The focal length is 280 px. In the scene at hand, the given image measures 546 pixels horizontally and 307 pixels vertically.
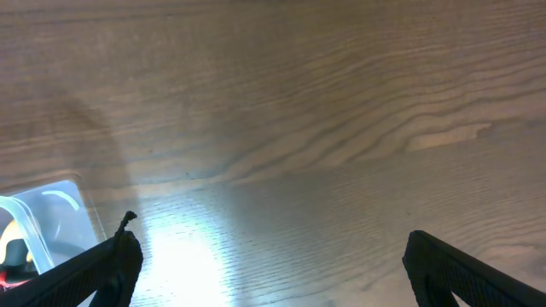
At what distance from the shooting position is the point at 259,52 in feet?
1.003

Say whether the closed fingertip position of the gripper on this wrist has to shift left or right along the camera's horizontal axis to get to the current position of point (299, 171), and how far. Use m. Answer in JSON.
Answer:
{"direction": "right", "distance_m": 0.034}

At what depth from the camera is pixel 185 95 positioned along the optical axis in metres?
0.303

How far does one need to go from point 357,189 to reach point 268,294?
17.6 cm

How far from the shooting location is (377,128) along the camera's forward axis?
0.337m

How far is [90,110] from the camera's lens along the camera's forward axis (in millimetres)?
293

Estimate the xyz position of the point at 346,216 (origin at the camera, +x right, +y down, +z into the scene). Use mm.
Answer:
(96, 81, 350)

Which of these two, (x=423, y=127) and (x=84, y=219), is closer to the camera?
(x=84, y=219)

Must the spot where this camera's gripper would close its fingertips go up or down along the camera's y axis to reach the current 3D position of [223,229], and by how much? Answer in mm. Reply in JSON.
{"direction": "down", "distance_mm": 58}

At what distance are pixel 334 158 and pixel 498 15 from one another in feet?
0.870

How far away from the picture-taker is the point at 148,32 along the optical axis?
28.8 cm

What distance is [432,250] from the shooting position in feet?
0.265

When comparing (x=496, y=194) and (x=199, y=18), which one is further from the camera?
(x=496, y=194)

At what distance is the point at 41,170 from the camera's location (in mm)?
296

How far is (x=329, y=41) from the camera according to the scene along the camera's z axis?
313 millimetres

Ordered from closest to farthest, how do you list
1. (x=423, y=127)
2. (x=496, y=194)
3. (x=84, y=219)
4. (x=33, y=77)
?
(x=33, y=77) → (x=84, y=219) → (x=423, y=127) → (x=496, y=194)

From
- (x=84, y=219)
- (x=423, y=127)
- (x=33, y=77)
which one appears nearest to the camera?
(x=33, y=77)

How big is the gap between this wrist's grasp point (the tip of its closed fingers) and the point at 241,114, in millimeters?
235

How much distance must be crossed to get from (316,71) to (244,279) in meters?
0.267

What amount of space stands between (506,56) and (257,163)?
1.113 feet

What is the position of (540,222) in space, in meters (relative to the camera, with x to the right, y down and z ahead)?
(0.383, 0.099, 0.390)

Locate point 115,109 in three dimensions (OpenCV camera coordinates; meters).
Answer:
(-0.167, -0.046, 0.296)

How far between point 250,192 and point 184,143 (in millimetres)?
94

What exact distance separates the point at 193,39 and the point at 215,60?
0.103 ft

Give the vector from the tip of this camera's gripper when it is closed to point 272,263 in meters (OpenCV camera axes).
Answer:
(0.003, 0.105, 0.252)

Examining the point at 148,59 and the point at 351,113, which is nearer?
the point at 148,59

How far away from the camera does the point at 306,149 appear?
330 millimetres
